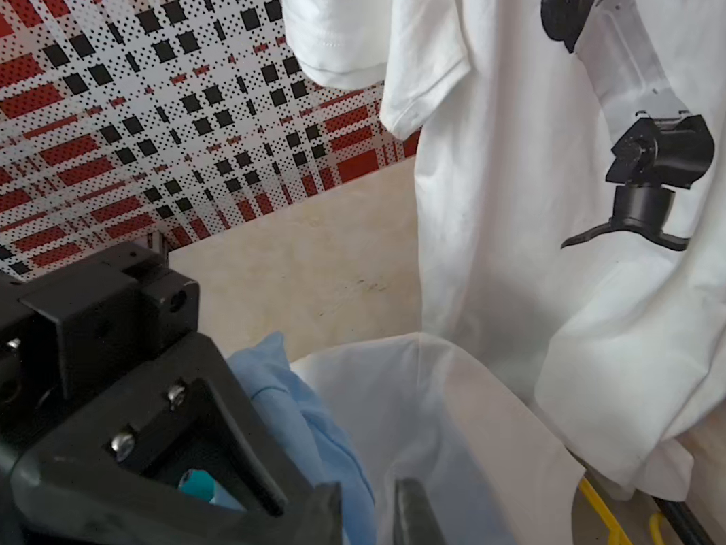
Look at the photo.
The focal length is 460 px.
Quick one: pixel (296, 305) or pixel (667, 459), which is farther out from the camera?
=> Pixel (296, 305).
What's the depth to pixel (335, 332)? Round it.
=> Roughly 55 centimeters.
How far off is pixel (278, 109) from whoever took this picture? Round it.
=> Roughly 65 centimeters.
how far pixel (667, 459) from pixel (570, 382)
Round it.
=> Roughly 9 centimeters.
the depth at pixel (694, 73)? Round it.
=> Roughly 27 centimeters.
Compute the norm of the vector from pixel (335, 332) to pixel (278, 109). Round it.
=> Roughly 31 centimeters.
